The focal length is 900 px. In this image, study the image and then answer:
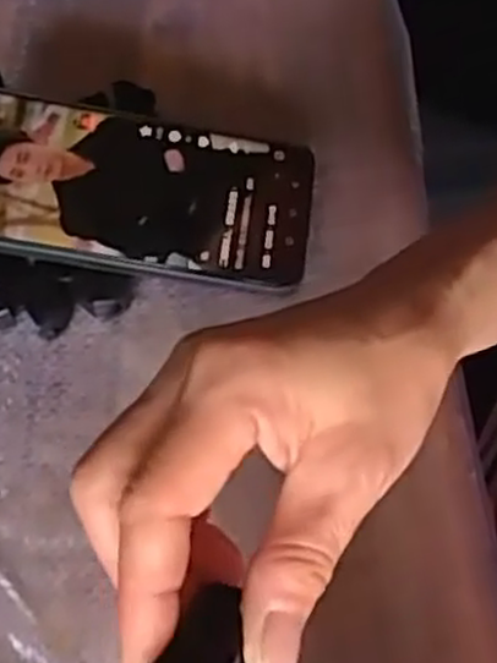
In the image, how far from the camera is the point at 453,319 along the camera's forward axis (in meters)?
0.270

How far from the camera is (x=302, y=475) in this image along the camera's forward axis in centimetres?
24.6

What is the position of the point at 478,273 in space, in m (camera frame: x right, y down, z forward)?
(0.073, -0.019, 0.283)

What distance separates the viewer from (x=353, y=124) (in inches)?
17.71

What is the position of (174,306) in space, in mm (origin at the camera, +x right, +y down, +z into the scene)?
(-32, -12, 406)

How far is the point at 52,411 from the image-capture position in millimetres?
388

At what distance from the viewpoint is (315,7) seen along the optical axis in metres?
0.484

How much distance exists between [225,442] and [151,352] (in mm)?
165

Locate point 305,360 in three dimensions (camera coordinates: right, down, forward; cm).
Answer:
(1.5, 0.7, 24.3)

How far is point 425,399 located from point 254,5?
0.306 m

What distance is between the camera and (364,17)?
47.9 centimetres

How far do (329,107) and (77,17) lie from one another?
0.154 m

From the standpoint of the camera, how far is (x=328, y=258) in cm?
40.5

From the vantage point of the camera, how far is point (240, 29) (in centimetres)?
47.9

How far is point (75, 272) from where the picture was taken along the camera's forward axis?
395 millimetres

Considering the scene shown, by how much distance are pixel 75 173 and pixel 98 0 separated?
0.151 meters
